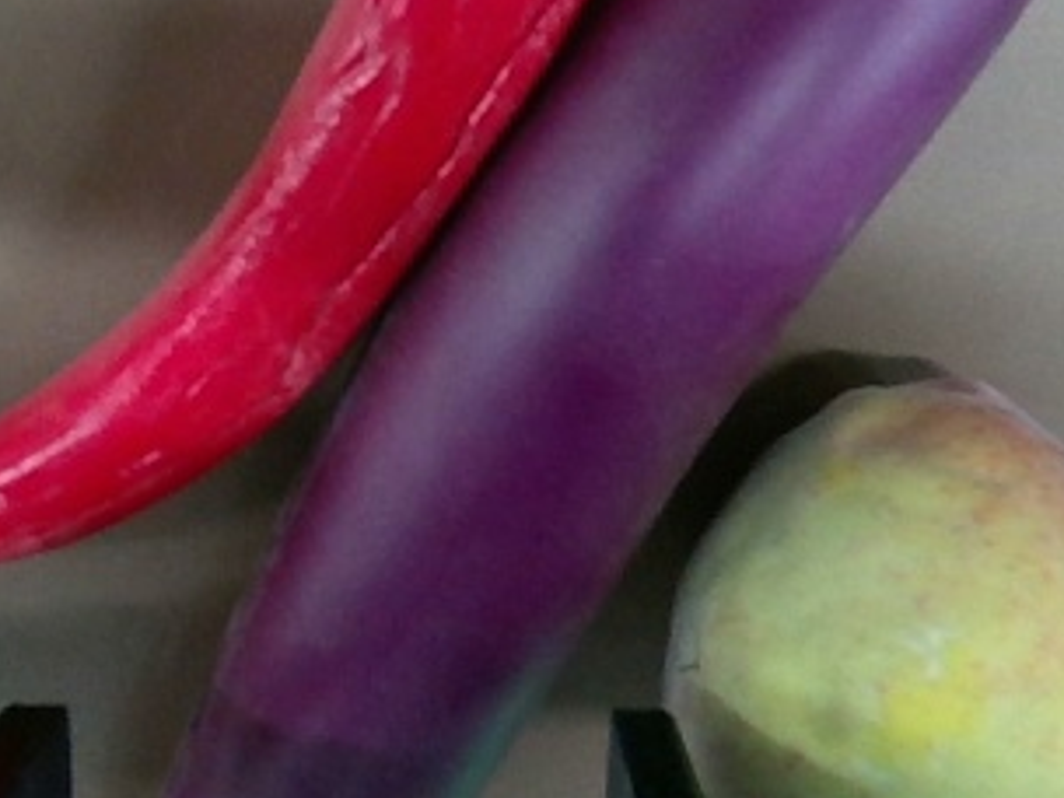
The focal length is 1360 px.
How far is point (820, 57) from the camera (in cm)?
13.2
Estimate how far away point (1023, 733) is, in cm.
13.8
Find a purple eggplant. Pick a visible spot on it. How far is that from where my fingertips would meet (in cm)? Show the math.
Where the fingertips would meet: pixel (338, 773), depth ≈ 16.4 cm
Purple eggplant: pixel (799, 26), depth ≈ 13.1 cm
Forward = object depth - fingertip depth = 13.1 - 16.4 = -3.3 cm
Right of the fingertips ≈ 4.7 cm
Down from the fingertips ≈ -8.5 cm
Straight-line distance = sqrt(forward^2 + right^2 + down^2) = sqrt((-3.3)^2 + 4.7^2 + (-8.5)^2) = 10.3 cm
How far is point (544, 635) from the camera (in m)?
0.149
